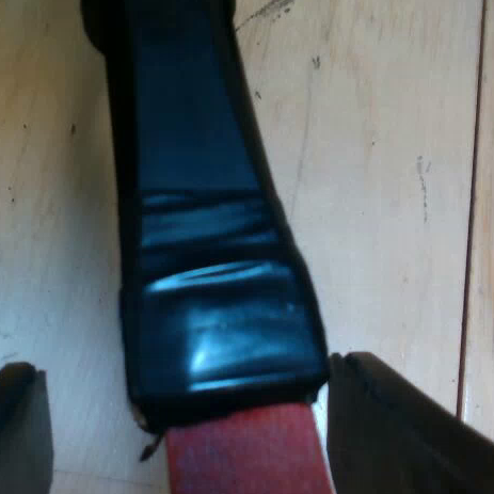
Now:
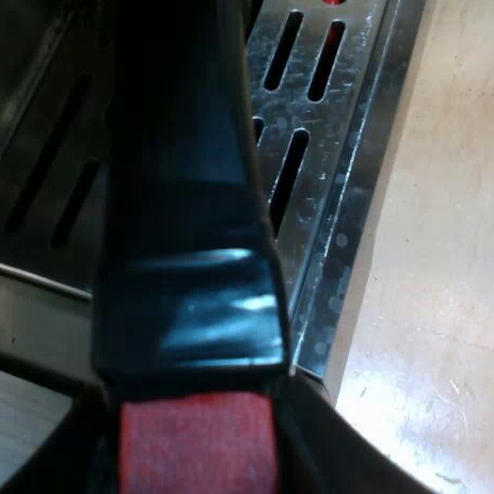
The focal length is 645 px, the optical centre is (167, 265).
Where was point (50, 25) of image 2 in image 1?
out of view
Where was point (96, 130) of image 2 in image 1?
out of view
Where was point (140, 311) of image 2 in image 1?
moved
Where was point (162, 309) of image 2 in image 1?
moved
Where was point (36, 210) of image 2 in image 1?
out of view
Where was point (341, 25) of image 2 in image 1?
out of view
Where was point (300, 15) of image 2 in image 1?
out of view
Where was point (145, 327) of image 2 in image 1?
moved
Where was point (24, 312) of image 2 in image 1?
out of view
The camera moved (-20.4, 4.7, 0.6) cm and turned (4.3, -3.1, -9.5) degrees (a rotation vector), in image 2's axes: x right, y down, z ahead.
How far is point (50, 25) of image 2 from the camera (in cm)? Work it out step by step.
Match in image 1: out of view, so can't triangulate
Depth ≈ 23.9 cm
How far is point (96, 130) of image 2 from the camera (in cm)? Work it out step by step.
Match in image 1: out of view, so can't triangulate
Depth ≈ 22.3 cm
